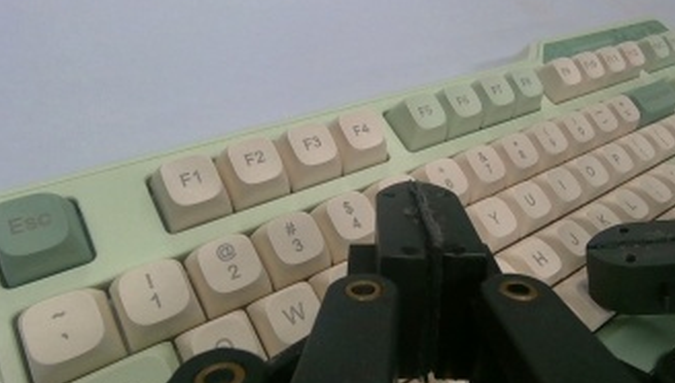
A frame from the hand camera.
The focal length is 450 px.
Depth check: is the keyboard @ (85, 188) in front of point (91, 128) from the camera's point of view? Yes
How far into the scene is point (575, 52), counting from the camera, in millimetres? 227 millimetres
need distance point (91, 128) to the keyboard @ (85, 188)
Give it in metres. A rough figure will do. 0.06 metres
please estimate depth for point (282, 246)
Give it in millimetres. 121 millimetres
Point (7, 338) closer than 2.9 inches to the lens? No
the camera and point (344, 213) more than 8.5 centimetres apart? Yes
